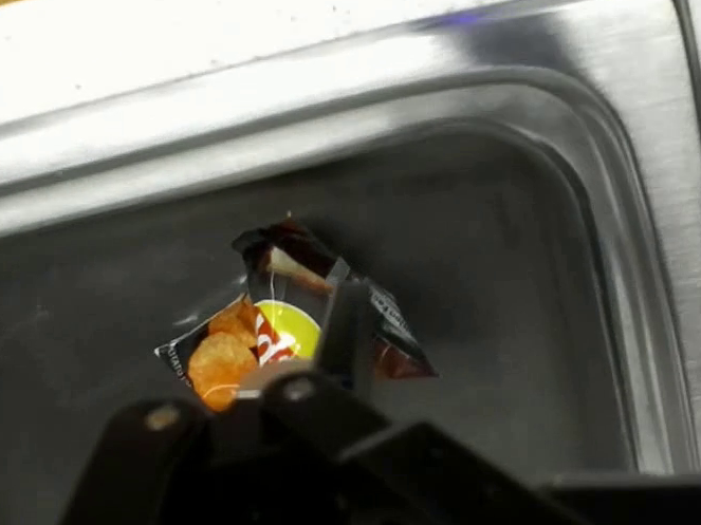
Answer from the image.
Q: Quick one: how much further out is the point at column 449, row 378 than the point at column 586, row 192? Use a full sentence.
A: The camera's distance to the point at column 449, row 378 is greater than its distance to the point at column 586, row 192 by 6.8 inches.
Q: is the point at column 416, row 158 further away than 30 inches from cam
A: No
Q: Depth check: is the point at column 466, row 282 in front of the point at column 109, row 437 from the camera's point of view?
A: No
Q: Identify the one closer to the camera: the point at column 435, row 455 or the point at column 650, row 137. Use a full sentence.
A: In this photo, of the point at column 435, row 455 and the point at column 650, row 137, the one closer to the camera is the point at column 435, row 455.
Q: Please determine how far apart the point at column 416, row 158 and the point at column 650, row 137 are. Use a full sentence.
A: Taking depth into account, the point at column 416, row 158 and the point at column 650, row 137 are 6.4 inches apart.
